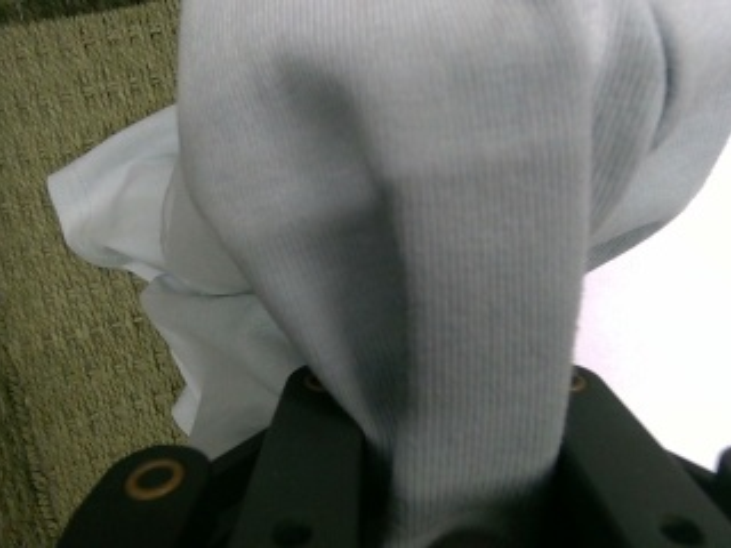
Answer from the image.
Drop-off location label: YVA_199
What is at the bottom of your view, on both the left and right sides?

Those are the black jaws of my gripper.

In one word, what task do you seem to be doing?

Grasping

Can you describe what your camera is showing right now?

My black gripper is holding a piece of grey ribbed fabric, with lighter fabric lying on a woven olive-green surface behind it and a bright white area on the right.

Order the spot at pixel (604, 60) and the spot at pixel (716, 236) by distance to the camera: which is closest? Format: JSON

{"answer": "spot at pixel (604, 60)"}

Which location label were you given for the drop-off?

The drop-off location label is YVA_199.

